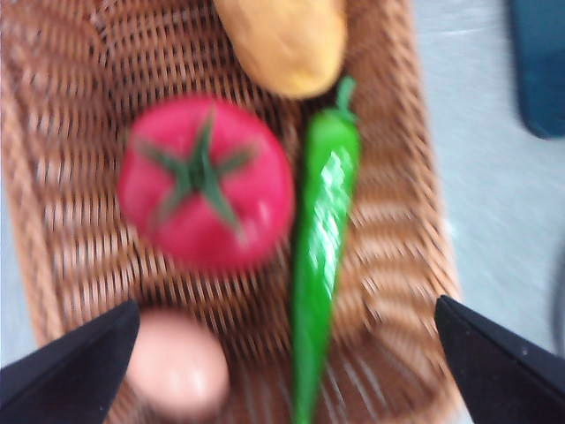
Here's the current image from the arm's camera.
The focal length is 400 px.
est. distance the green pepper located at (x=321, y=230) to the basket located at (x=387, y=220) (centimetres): 3.6
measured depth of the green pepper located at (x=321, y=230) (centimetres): 21.2
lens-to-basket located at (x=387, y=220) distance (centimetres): 21.3
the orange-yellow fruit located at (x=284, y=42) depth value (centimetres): 18.9
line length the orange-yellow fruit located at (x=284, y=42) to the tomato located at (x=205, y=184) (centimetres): 7.8
